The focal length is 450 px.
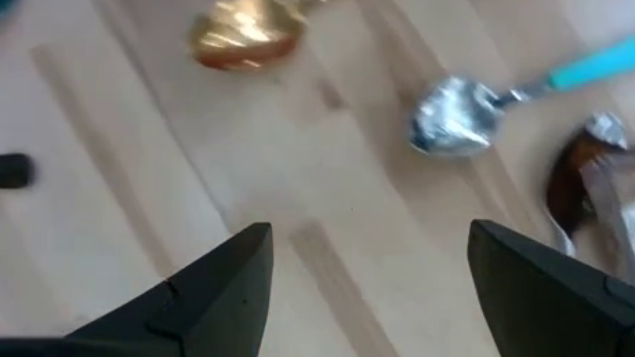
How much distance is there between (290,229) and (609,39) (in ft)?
0.674

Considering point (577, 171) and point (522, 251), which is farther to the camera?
point (577, 171)

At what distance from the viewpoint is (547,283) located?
0.079 m

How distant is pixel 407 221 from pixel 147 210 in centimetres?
13.9

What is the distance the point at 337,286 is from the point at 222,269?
167 millimetres

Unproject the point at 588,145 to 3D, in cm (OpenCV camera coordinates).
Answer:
(13.9, -1.7, 22.2)

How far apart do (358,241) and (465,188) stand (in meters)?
0.065

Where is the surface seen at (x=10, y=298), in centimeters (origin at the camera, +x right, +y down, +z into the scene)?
(-16.1, 6.3, 24.2)

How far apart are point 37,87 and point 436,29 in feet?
0.709

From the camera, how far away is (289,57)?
0.241m

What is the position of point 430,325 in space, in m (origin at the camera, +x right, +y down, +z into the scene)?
(0.061, 0.079, 0.240)

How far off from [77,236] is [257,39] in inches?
5.52

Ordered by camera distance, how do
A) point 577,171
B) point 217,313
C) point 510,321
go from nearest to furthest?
point 217,313 → point 510,321 → point 577,171

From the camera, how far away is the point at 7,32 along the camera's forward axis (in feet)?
0.797

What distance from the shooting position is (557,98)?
0.239 metres

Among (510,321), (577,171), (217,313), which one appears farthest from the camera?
(577,171)

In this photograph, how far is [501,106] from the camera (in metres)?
0.235

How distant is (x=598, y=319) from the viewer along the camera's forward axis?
6.5 cm

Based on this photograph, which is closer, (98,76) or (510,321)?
(510,321)

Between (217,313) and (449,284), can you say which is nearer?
(217,313)

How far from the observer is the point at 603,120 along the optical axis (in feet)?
0.760

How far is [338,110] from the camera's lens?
0.792ft

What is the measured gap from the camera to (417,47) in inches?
9.49
